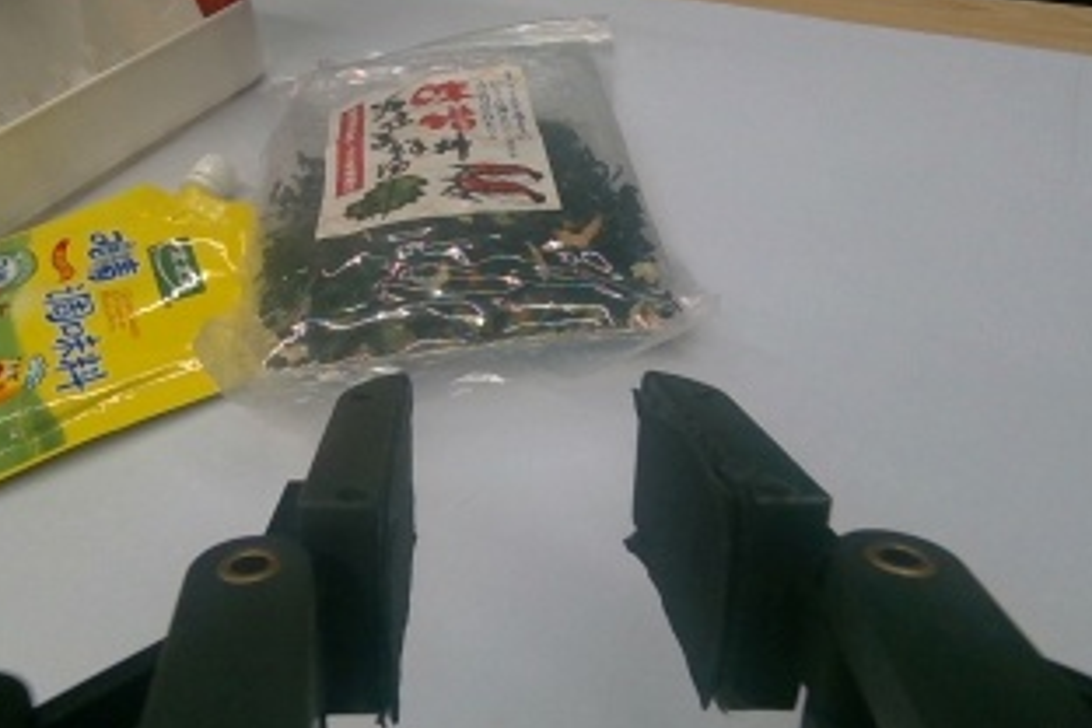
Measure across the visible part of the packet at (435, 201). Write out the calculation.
Actual span ~ 16.3 cm
Edge pixels: (263, 215), (636, 186)
Span in pixels = sqrt((636 - 263)**2 + (215 - 186)**2) = 374 px
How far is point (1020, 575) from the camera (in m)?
0.212
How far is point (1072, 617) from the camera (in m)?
0.204
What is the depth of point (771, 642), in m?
0.074
